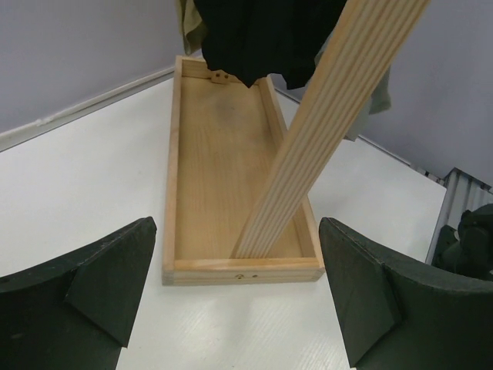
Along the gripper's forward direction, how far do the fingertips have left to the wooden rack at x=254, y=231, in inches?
~4.3 in.
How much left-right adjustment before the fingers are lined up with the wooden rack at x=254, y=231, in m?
Right 0.013 m.
